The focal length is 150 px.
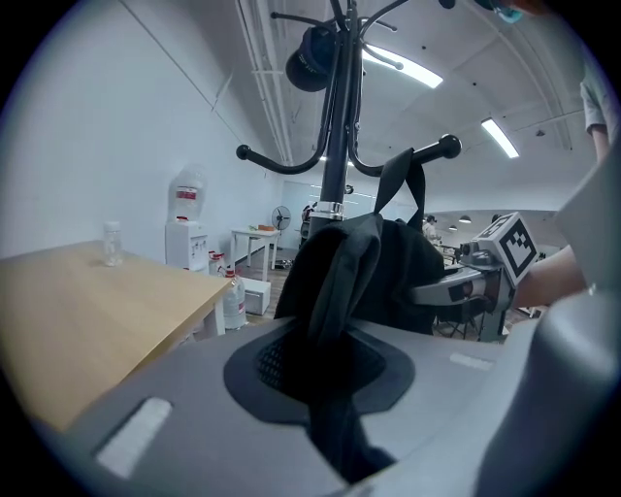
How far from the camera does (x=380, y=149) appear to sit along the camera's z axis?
149.22 inches

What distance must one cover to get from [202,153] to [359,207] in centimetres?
445.8

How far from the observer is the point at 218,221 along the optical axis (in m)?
1.803

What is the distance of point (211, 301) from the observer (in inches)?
13.08

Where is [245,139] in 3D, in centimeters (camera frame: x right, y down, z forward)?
(-109.3, -176.8, 197.6)

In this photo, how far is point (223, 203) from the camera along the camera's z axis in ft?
6.035

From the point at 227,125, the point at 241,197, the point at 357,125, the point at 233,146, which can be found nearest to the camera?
the point at 357,125

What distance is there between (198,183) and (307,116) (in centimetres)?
319.9

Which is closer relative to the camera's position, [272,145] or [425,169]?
[272,145]

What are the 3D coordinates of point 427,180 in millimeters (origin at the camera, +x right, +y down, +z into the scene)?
(4329, -2493, 4387)

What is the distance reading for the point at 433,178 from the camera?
13.610ft

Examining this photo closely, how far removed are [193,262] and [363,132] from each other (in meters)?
4.494

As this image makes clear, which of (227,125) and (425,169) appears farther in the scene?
(425,169)

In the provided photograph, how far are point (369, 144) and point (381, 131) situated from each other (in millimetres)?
674

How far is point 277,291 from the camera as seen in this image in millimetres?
1905

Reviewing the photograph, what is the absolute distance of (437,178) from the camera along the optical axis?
4004mm

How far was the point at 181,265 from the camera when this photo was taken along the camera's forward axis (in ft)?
3.235
